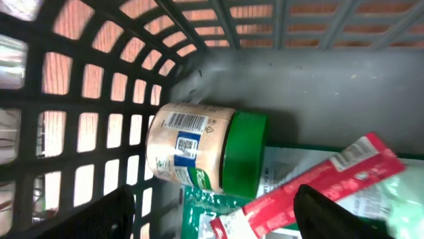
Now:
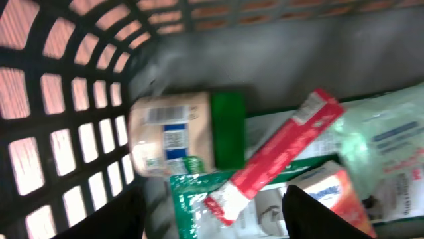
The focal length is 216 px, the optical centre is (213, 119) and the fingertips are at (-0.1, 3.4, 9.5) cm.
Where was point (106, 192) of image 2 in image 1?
[119, 180]
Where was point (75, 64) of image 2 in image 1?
[120, 60]
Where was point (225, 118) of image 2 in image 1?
[240, 140]
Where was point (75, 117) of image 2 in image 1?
[109, 105]
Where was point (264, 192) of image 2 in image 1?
[276, 235]
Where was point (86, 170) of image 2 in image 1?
[104, 154]
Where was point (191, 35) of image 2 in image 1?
[237, 52]
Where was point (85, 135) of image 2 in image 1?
[114, 123]
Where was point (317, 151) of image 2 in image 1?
[356, 208]
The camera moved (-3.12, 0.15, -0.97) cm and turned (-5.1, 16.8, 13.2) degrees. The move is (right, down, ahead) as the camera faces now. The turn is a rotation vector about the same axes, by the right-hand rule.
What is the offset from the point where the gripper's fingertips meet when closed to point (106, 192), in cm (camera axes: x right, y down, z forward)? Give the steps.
Match in image 1: (119, 180)
Lens distortion: small
Without the rotation = (119, 180) rotated by (5.1, -16.8, -13.2) degrees = (53, 200)
Shift in x = 53 - 106 = -53 px
Pixels from centre = 53 - 213 = -160 px
Depth = (focal length * move right - pixels from centre * move ahead) / shift = (216 * (-3.12) - (-160) * (-0.97)) / (-53) = (-673.92 - 155.2) / (-53) = -829.12 / (-53) = 15.6 cm
Right of the camera = (x - centre x) * depth / focal length = (106 - 213) * 15.6 / 216 = -7.7 cm
Down from the camera = (y - centre y) * depth / focal length = (192 - 119) * 15.6 / 216 = 5.3 cm
From the fingertips = (right, down, depth) - fingertips = (-7.7, 5.3, 15.6) - (-0.1, 3.4, 9.5) = (-7.6, 1.9, 6.1) cm
Between the fingers? no
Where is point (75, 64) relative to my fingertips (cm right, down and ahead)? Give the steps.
Match in image 1: (120, 60)
Lens distortion: small
Without the rotation = (120, 60) rotated by (5.1, -16.8, -13.2) degrees = (10, 61)
Shift in x = 10 - 75 = -65 px
Pixels from centre = 10 - 213 = -203 px
Depth = (focal length * move right - pixels from centre * move ahead) / shift = (216 * (-3.12) - (-203) * (-0.97)) / (-65) = (-673.92 - 196.91) / (-65) = -870.83 / (-65) = 13.4 cm
Right of the camera ≈ -8.7 cm
Down from the camera ≈ -3.5 cm
From the fingertips = (right, down, depth) - fingertips = (-8.7, -3.5, 13.4) - (-0.1, 3.4, 9.5) = (-8.6, -6.9, 3.9) cm
Between the fingers? no
